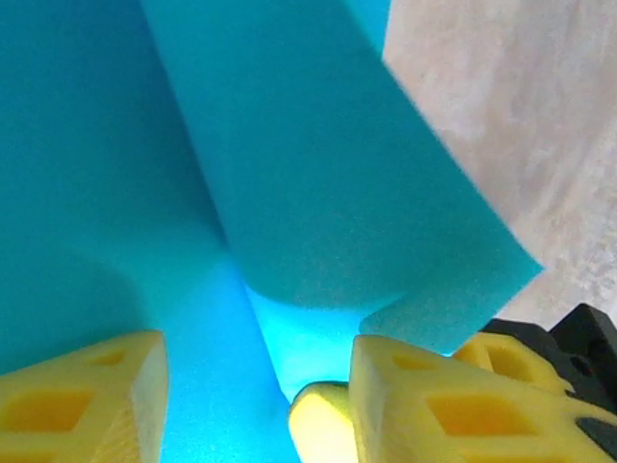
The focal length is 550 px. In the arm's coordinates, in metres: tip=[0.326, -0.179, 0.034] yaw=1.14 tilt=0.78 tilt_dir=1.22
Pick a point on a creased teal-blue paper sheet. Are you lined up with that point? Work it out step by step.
Creased teal-blue paper sheet: pixel (115, 109)
Spot straight below the gripper: (210, 324)
Error right in the picture ≈ -0.013 m
Error up in the picture ≈ 0.043 m
Picture right, in the arm's axes = (cos(yaw), sin(yaw)) = (cos(1.14), sin(1.14)) = (0.418, 0.909)
Picture up, in the arm's axes = (-sin(yaw), cos(yaw)) = (-0.909, 0.418)
Move = error right × picture right + error up × picture up = -0.013 × (0.418, 0.909) + 0.043 × (-0.909, 0.418) = (-0.045, 0.006) m
Goal = tip + move = (0.326, -0.179) + (-0.045, 0.006) = (0.281, -0.173) m
Length of the move = √((-0.045)² + 0.006²) = 0.045 m
Lined up (within 0.02 m)? 0.045 ≥ 0.02, so no
